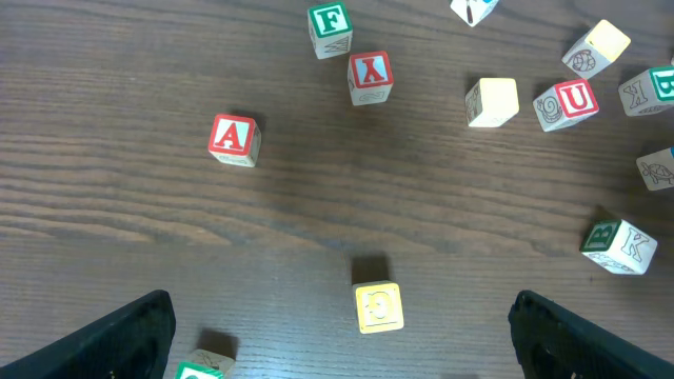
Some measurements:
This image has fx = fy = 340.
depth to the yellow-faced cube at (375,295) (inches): 9.2
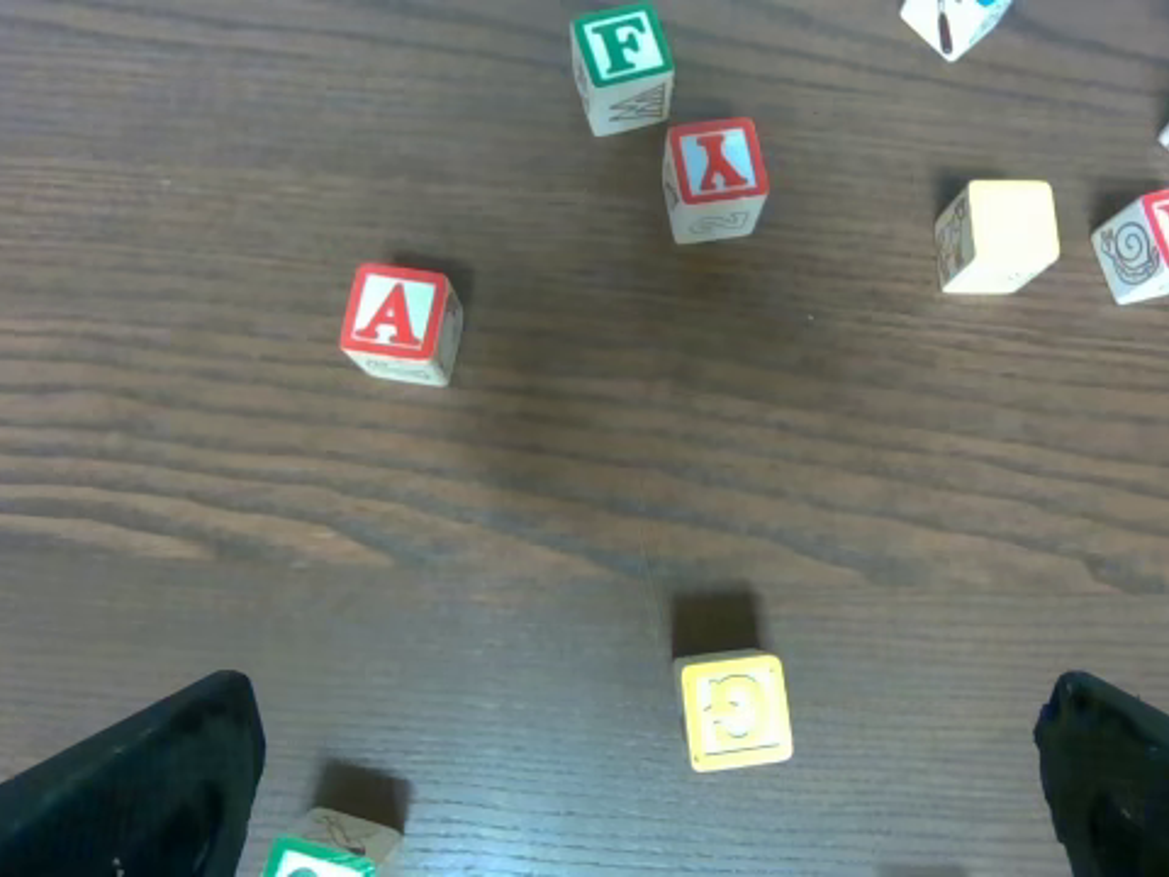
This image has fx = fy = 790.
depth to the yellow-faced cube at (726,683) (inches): 9.1
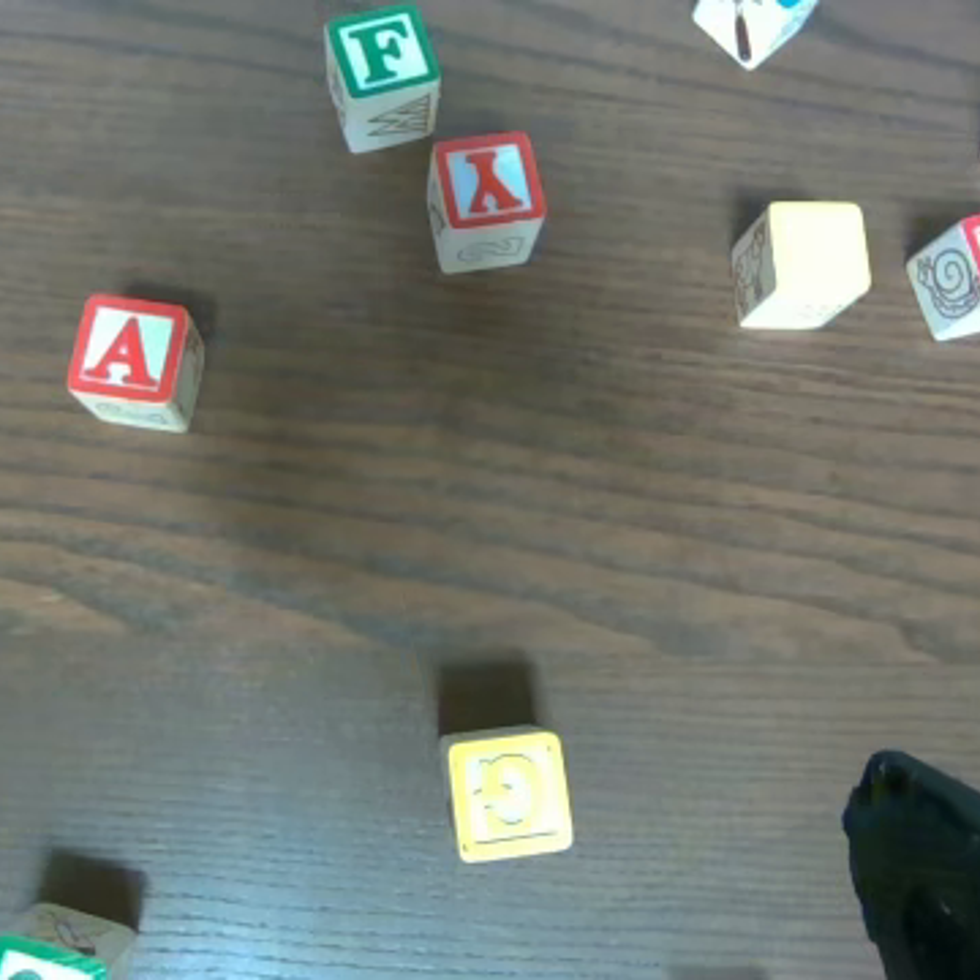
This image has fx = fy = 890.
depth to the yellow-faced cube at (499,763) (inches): 9.2
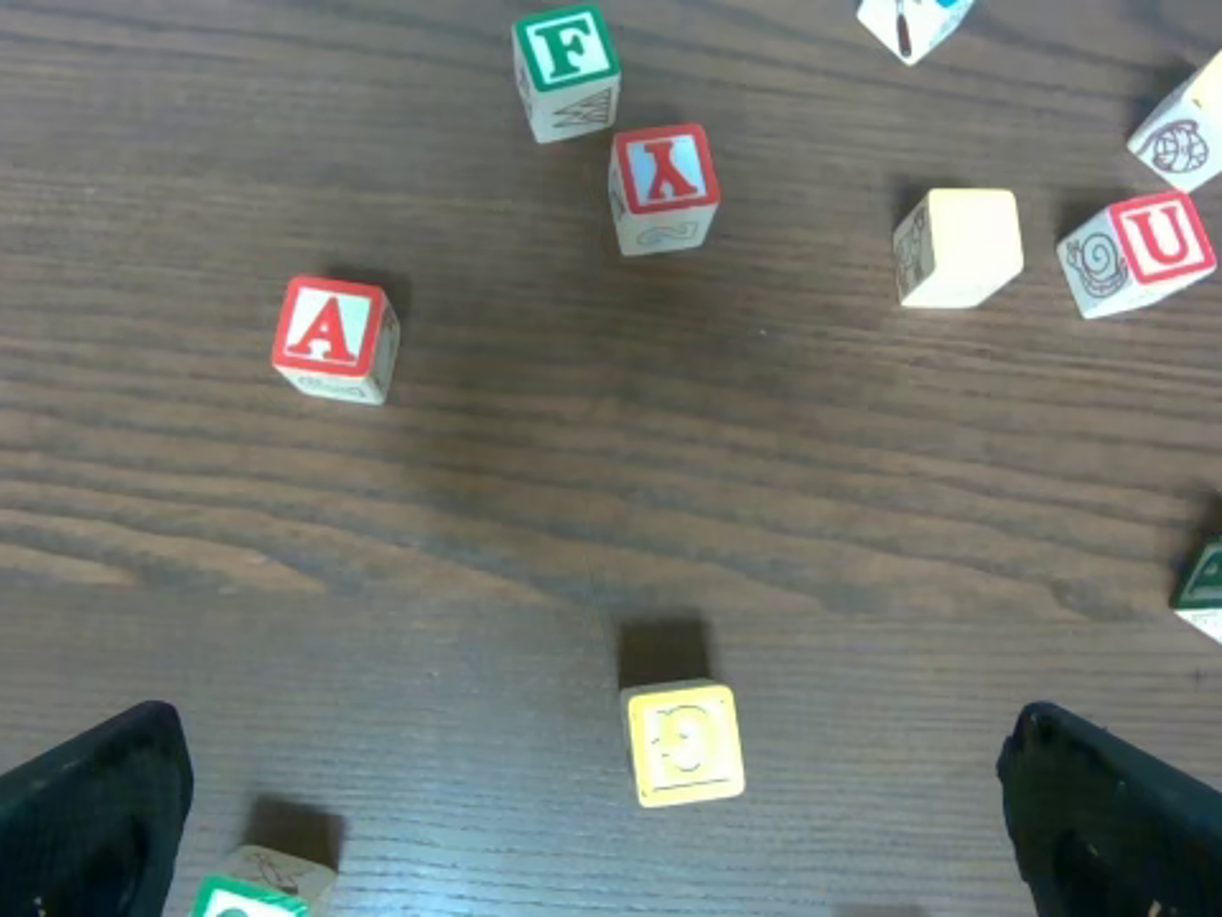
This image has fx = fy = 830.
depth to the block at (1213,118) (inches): 11.1
